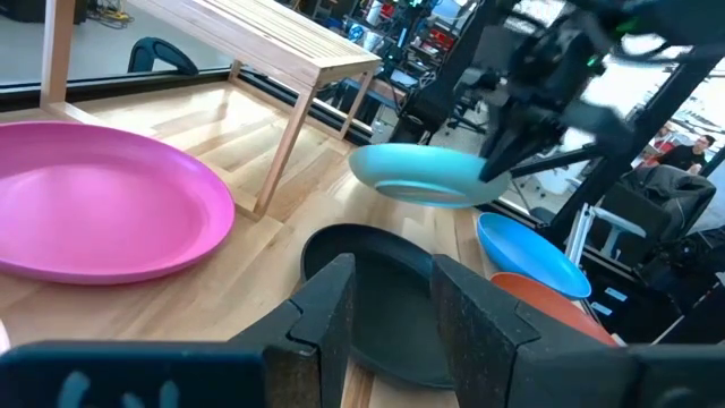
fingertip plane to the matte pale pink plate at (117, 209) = 7.3 in
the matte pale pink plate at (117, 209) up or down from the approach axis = down
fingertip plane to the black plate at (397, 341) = 6.2 in
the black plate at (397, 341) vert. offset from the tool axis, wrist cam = 6.3 in down
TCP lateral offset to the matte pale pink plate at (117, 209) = 8.5 in to the left
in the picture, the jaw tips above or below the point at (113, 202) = below
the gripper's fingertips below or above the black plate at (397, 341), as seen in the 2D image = above
